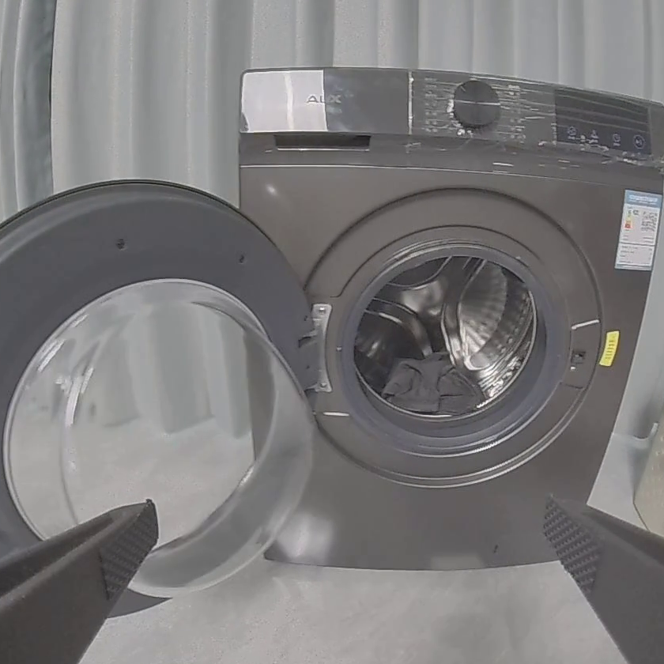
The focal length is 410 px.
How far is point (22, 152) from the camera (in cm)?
88.1
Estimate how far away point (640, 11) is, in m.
0.735
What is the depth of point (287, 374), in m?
0.417
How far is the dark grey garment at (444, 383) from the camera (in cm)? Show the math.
Actual span ≈ 16.2 cm
Edge pixels: (387, 380), (476, 385)
Span in the image = √((476 - 387)² + (385 - 380)²) = 89 px
Distance = focal length × actual span / span in the image = 410 × 16.2 / 89 = 74.6 cm
